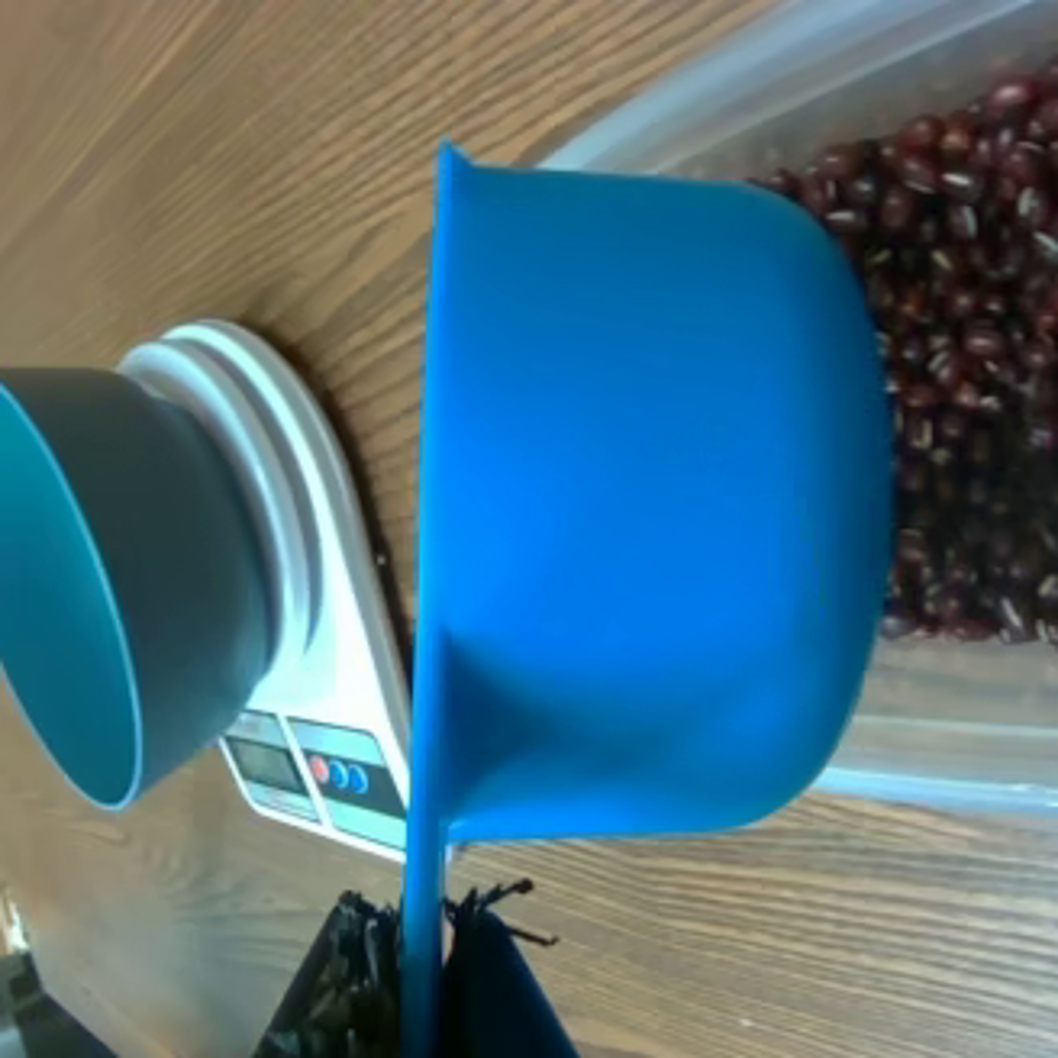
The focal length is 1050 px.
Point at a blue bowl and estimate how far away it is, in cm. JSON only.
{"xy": [104, 533], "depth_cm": 31.2}
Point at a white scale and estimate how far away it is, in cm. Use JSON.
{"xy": [317, 737], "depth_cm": 42.0}
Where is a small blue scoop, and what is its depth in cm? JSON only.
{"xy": [656, 404], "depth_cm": 10.0}
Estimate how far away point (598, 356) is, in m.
0.101
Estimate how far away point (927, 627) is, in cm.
18.7
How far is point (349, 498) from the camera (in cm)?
36.9
